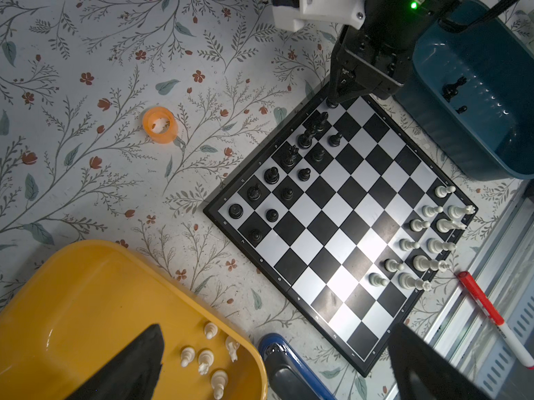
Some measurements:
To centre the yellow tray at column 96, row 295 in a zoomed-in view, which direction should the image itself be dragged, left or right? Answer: Right
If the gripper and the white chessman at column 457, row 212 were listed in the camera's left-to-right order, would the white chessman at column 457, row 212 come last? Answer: Yes
